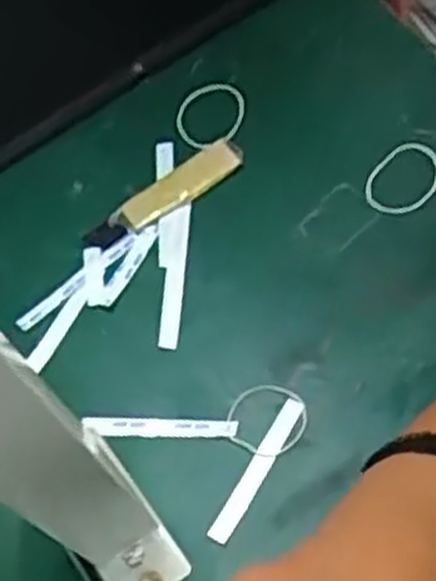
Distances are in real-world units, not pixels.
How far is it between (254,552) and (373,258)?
0.612ft

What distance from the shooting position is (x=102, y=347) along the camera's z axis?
1.690 feet

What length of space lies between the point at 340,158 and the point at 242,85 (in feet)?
0.288

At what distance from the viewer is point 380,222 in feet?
1.746

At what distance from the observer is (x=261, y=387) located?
496 millimetres

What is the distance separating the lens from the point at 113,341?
51.7cm

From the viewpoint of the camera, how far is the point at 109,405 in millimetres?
499

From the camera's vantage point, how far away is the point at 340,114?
57.5cm

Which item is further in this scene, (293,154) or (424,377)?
(293,154)

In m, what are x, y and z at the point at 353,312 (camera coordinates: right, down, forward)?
(0.078, 0.012, 0.512)

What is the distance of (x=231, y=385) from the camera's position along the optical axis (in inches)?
19.69

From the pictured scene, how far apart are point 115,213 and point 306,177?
0.116 meters

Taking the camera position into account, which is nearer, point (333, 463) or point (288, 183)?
point (333, 463)

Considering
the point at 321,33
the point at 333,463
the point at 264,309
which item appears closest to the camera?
the point at 333,463

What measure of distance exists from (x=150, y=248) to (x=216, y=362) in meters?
0.085

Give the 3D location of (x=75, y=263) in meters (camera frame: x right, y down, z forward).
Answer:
(-0.084, -0.015, 0.551)

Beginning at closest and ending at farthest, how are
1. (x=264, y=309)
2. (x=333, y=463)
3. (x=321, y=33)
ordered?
(x=333, y=463)
(x=264, y=309)
(x=321, y=33)

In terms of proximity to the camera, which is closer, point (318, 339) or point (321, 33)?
point (318, 339)

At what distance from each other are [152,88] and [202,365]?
20.2cm

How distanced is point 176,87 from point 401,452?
348 millimetres

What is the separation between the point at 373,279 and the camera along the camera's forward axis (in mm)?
521

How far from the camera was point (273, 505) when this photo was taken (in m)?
0.462

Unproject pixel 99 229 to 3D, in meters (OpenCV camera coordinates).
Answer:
(-0.070, -0.035, 0.555)
